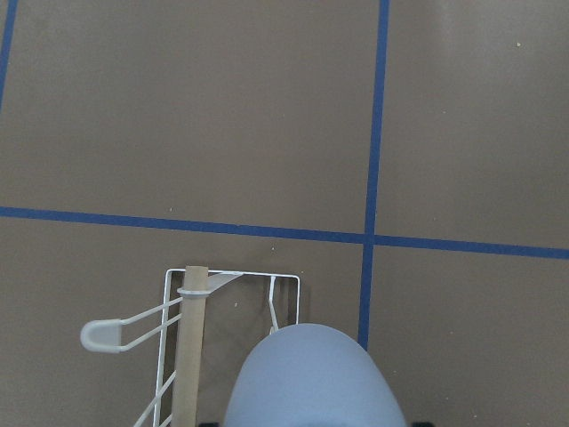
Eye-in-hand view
which of the spot at pixel [532, 44] and the spot at pixel [183, 366] does the camera see from farther away spot at pixel [532, 44]
So is the spot at pixel [474, 358] further from the camera than 20 centimeters, would you say? (Y/N) Y
The spot at pixel [474, 358] to the spot at pixel [183, 366], how far? Measure in cm. Just the number. 29.6
Check whether the distance from the camera to the spot at pixel [496, 92] is below 22 centimeters. (Y/N) N
How far apart are the spot at pixel [510, 158] and the spot at pixel [496, 92] in real space, point to point? Measure in cm. Just the number. 6.9
Straight-line distance, the spot at pixel [218, 148] to the spot at pixel [328, 281]? Measure in cm. Just the number. 17.7
Tell me the distance between the camera and the spot at pixel [328, 281]. Measure in cm. Just the number. 41.3
Could you estimate how far the spot at pixel [218, 148] is from the camera? Measure in cm. Just the number. 42.8
